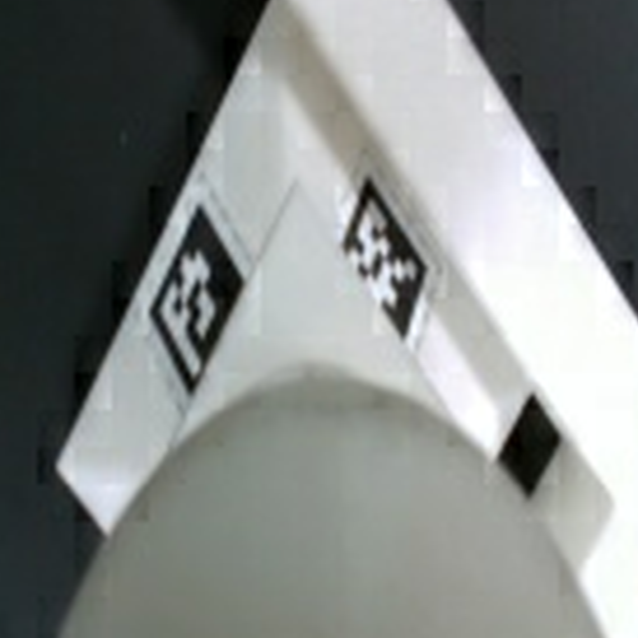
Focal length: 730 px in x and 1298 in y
1. In three-dimensional space, how far apart are the point at column 519, row 249 and the point at column 6, row 62?
0.12 m
2. How far is the point at column 607, row 286 from me, looking through this camera?
0.17 m
3. How far do you reckon the point at column 579, row 388 is from the point at column 225, row 11?
0.10 m
4. what's the real distance the point at column 430, row 258 to the point at column 607, row 286
0.04 m
5. Let me know the depth of the point at column 519, row 249.
0.16 m
